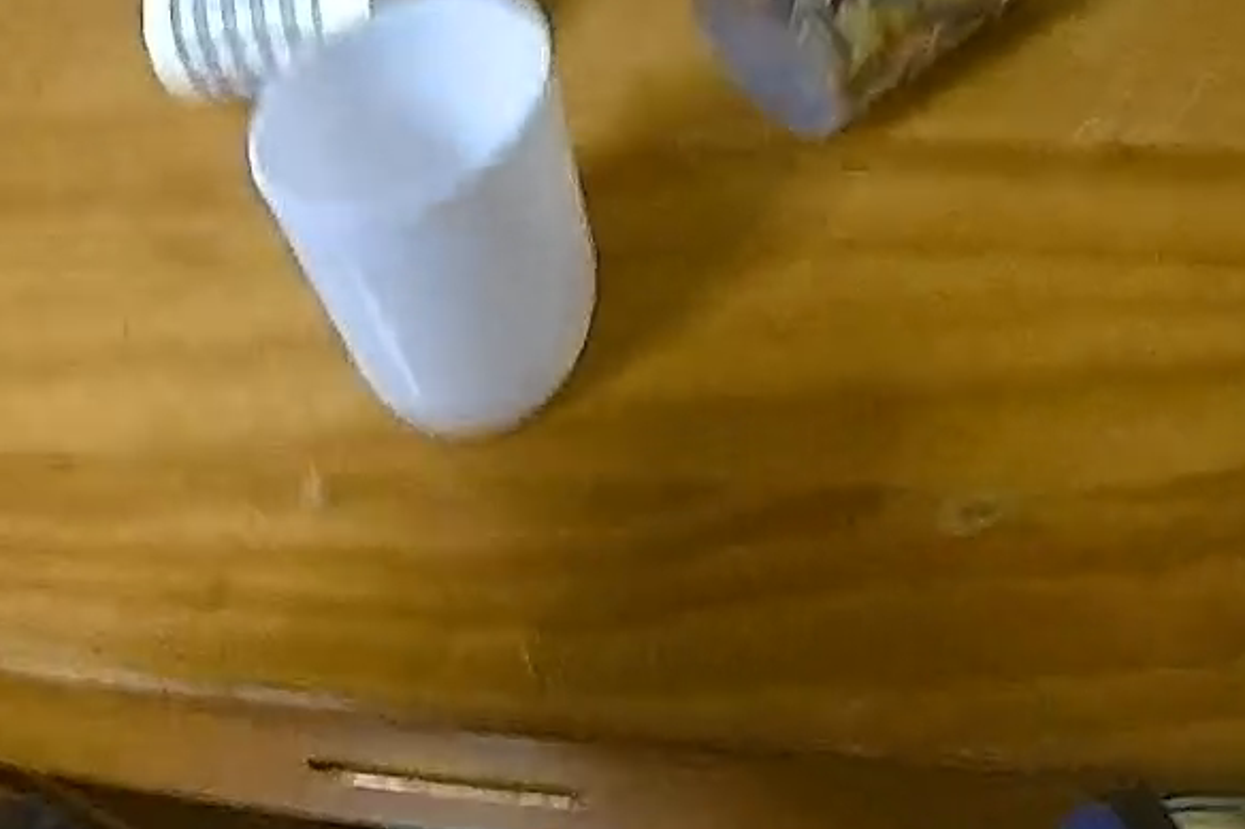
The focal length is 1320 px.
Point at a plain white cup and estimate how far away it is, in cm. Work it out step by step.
Location: (446, 126)
Edge pixels: (286, 240), (579, 182)
Size in the image = √((579 − 286)² + (240 − 182)²) = 299 px
Actual size ≈ 6.0 cm
Depth = focal length × actual size / size in the image = 1320 × 6.0 / 299 = 26.5 cm
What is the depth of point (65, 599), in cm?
30.8
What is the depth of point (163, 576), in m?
0.307
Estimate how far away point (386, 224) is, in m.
0.244
